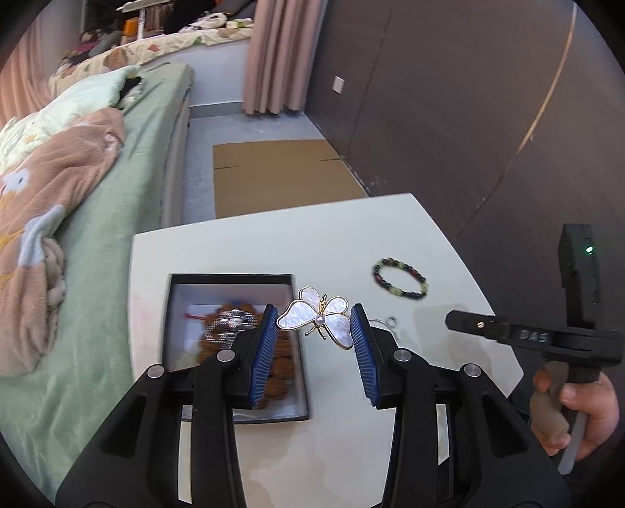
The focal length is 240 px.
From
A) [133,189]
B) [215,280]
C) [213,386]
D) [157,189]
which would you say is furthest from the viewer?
[157,189]

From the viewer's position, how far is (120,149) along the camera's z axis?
358mm

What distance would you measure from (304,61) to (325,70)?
0.159 meters

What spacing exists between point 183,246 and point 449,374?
28.3 centimetres

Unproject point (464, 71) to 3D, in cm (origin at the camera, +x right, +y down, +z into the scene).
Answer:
(47.0, -55.4, 47.2)

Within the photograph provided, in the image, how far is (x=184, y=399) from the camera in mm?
62

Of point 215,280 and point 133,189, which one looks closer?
point 215,280

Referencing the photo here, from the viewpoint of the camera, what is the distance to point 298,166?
1.159 meters

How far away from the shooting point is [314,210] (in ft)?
1.090

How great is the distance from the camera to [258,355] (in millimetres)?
83

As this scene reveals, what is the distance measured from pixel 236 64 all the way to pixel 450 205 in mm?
1518

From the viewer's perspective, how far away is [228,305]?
20.1 centimetres

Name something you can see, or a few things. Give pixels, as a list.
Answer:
- butterfly brooch (315, 321)

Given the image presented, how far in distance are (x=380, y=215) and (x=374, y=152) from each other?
78.3 cm

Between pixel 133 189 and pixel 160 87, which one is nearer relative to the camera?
pixel 133 189

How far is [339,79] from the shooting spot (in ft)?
3.595

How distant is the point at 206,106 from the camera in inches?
52.45

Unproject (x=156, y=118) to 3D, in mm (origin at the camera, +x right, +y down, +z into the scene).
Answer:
(-426, -360, 477)
